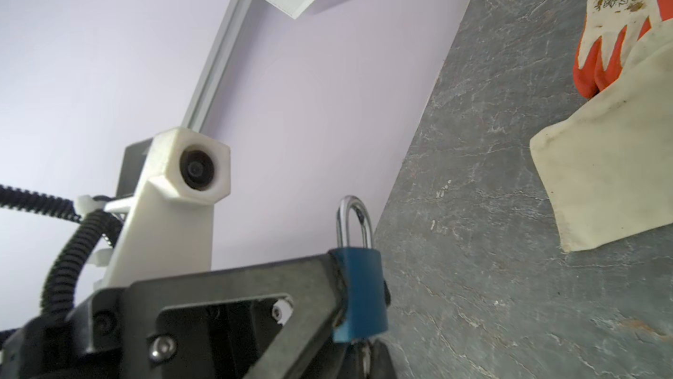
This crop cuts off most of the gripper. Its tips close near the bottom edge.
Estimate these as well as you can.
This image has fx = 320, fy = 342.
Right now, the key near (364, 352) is 0.01 meters from the gripper tips.
